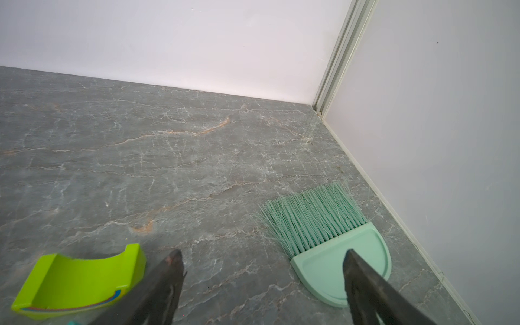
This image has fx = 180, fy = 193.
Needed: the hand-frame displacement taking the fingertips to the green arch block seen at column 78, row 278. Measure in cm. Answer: left: 12.7 centimetres, then down: 3.9 centimetres, then forward: 1.5 centimetres
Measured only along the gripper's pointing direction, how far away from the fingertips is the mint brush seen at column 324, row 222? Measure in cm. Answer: 9.7 centimetres
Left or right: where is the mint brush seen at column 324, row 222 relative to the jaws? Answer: right
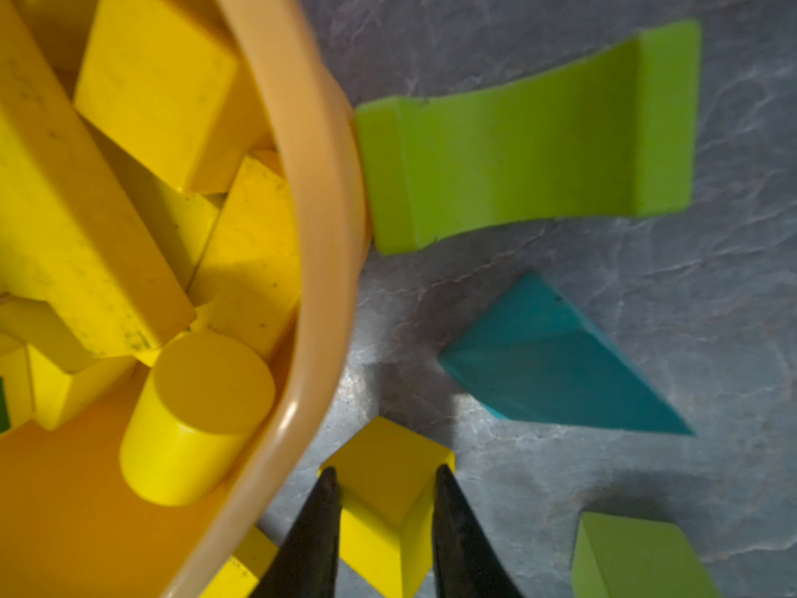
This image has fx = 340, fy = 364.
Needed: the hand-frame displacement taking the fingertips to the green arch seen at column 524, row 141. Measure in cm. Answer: right: 3.1 centimetres, then up: 8.2 centimetres, then forward: 1.9 centimetres
